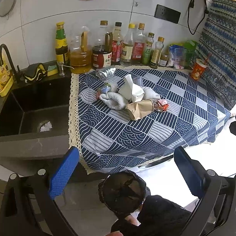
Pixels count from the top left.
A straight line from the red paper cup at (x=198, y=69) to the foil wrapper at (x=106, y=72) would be 22.8 inches long.
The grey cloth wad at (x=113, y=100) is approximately 3.2 inches in width.
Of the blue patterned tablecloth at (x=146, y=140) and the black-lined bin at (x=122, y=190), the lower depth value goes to the blue patterned tablecloth.
